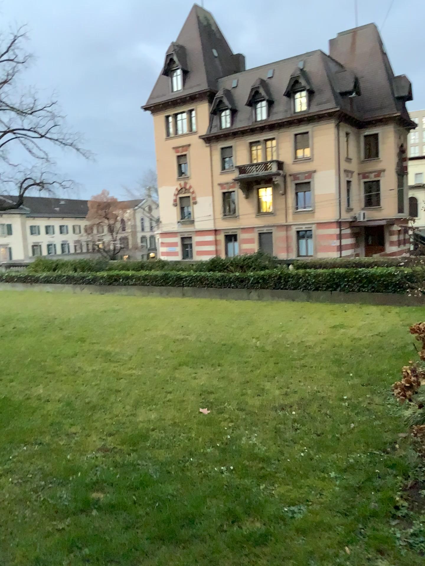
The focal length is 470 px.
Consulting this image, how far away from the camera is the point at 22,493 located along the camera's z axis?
9.69 feet

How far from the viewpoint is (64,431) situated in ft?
12.8

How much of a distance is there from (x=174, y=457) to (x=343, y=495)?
1181 millimetres

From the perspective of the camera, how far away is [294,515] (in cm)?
250

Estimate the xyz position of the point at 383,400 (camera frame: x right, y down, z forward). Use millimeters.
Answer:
(1470, 1059, 4043)

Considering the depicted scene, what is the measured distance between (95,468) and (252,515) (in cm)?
121

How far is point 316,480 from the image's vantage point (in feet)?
9.30

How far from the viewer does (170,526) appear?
2502 mm

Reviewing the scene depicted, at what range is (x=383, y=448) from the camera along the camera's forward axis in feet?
10.4

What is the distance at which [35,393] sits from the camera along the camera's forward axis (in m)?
4.87

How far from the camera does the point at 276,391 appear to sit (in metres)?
4.49

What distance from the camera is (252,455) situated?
3.24 m

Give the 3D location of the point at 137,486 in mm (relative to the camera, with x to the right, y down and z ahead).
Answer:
(-462, 1304, 2930)

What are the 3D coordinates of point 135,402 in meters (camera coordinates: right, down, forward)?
(-0.72, 1.19, 4.45)
